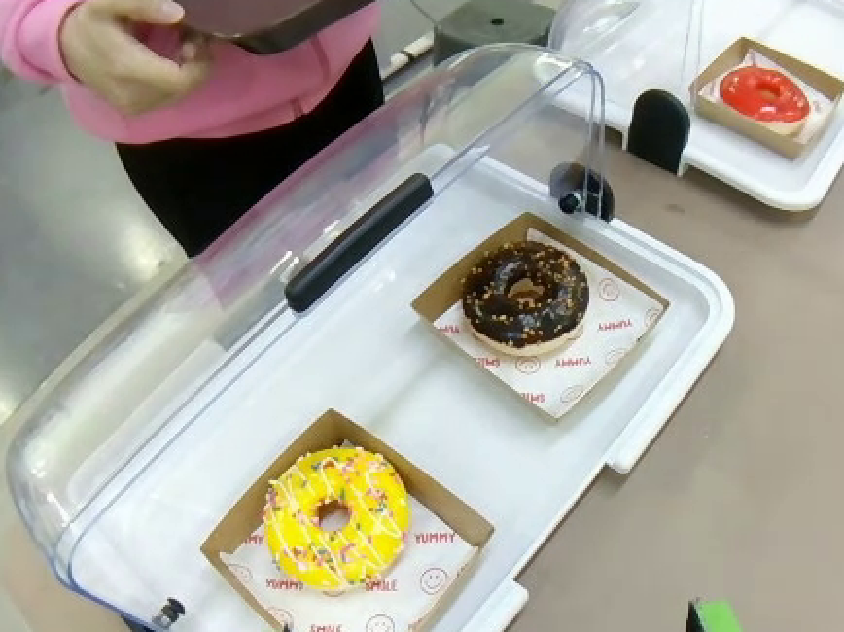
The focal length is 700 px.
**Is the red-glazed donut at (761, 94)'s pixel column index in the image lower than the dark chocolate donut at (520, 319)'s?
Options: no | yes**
no

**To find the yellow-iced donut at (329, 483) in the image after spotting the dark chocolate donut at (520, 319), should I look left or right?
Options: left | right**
left

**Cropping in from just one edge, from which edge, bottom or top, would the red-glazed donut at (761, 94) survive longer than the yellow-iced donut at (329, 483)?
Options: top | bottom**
bottom

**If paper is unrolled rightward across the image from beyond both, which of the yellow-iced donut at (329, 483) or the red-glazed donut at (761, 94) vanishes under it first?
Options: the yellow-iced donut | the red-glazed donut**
the yellow-iced donut

